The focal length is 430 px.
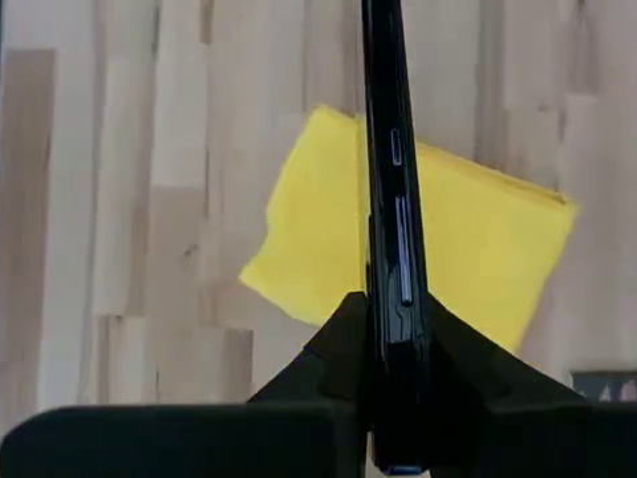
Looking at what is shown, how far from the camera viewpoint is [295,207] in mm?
311

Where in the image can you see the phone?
[390, 173]

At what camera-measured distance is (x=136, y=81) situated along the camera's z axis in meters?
0.35

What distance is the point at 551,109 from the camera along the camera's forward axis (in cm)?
29.3

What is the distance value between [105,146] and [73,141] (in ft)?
0.09

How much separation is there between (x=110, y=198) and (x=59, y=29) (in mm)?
147

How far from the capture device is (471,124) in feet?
0.99

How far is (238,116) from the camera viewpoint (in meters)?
0.34

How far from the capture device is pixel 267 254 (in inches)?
12.37

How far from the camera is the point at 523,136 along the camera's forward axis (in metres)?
0.29

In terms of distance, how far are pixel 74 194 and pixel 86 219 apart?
23mm

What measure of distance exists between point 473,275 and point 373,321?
226 millimetres

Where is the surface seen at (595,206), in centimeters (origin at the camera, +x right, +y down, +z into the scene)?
(19.2, -2.3, 28.3)

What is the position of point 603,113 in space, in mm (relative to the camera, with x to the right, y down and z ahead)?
(200, -88, 286)

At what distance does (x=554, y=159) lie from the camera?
0.29 meters
